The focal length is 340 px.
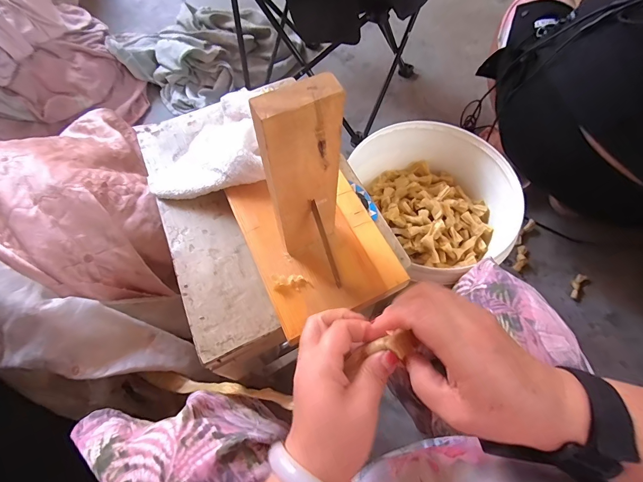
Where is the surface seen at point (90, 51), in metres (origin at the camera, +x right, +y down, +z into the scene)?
(-0.678, -0.557, 1.012)

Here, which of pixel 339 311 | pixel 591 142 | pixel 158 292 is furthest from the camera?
pixel 591 142

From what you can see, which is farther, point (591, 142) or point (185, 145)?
point (591, 142)

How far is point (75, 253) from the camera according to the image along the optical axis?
47.4 cm

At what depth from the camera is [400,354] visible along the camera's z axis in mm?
265

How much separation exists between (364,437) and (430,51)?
127.3cm

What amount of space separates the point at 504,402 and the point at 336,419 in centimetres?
10.8

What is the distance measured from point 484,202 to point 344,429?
555 millimetres

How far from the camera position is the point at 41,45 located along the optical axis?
0.946 metres

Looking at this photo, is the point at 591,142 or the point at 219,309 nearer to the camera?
the point at 219,309

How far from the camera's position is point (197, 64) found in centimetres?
107.4

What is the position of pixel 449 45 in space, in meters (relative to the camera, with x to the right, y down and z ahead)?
(0.444, -0.675, 1.192)

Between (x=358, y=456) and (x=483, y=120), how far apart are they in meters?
1.066

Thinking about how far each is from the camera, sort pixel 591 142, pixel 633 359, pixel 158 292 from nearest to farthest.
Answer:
pixel 158 292 → pixel 591 142 → pixel 633 359

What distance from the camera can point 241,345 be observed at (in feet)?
1.171

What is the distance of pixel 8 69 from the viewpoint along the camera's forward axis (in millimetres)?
899

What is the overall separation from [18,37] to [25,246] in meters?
0.805

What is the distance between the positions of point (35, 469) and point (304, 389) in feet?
1.379

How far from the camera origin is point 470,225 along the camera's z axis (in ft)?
2.079

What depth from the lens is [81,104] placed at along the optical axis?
97.2 centimetres

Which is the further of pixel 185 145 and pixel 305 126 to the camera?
pixel 185 145

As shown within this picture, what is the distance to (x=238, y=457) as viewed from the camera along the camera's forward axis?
327mm

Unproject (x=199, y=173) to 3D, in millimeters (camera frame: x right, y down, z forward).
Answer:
(-148, -82, 420)
